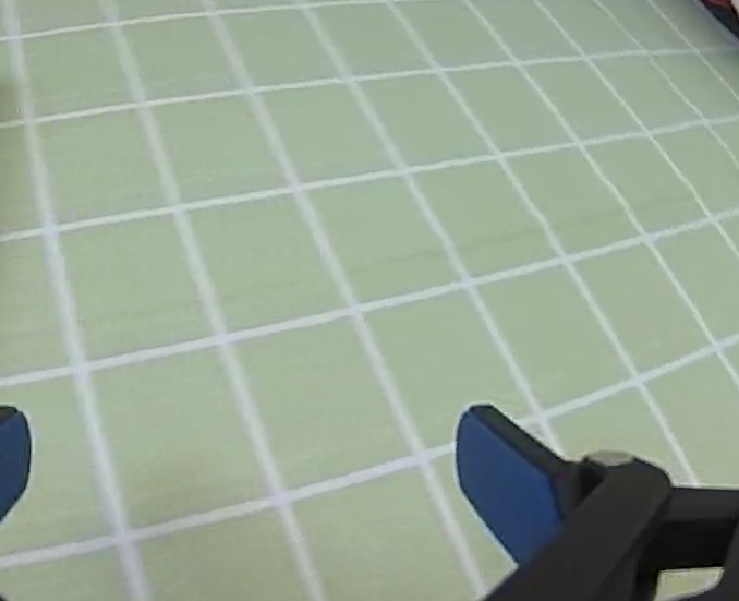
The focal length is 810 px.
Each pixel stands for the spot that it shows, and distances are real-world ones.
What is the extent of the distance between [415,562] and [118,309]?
4.05 inches

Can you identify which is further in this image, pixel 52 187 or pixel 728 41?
pixel 728 41

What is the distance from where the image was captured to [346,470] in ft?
0.660

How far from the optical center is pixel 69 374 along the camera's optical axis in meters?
0.197

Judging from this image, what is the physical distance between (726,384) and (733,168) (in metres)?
0.114

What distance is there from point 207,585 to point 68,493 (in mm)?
40

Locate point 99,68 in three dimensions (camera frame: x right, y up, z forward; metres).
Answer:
(-0.094, 0.081, 0.266)

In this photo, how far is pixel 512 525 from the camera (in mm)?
114

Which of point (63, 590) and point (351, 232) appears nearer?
point (63, 590)

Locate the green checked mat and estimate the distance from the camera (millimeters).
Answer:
(343,168), 263 millimeters

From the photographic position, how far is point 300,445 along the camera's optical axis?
20.2 cm

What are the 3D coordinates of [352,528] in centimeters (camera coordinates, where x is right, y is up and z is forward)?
(-0.3, -5.6, 19.3)

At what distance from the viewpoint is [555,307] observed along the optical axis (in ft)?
0.816

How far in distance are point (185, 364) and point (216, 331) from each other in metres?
0.014

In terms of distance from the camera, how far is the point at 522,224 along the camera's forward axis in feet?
0.877

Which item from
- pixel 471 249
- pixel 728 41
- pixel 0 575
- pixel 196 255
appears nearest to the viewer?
pixel 0 575

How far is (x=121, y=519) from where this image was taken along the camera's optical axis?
0.588ft

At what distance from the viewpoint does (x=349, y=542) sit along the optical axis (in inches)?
7.51
